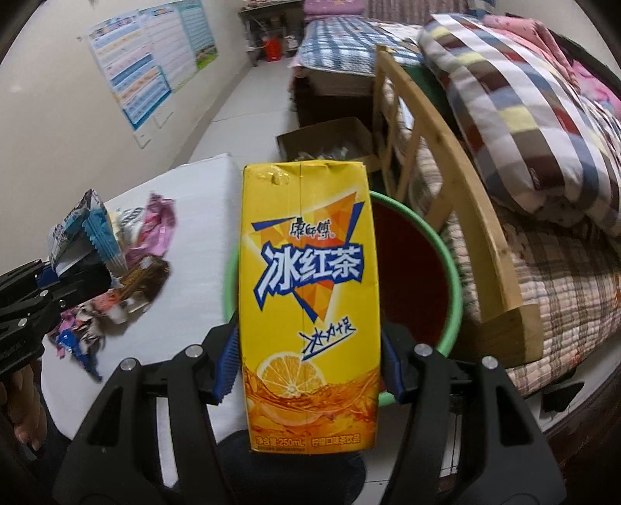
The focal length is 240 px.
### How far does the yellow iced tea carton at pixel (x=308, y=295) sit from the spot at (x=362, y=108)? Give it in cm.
84.2 cm

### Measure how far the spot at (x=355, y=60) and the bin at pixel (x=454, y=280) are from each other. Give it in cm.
72.3 cm

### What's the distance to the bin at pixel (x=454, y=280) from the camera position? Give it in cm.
20.4 cm

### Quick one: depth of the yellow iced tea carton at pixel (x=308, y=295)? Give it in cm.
8.9 cm

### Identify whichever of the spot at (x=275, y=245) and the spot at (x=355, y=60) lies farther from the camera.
The spot at (x=355, y=60)

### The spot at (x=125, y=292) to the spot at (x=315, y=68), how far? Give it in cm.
73.7 cm

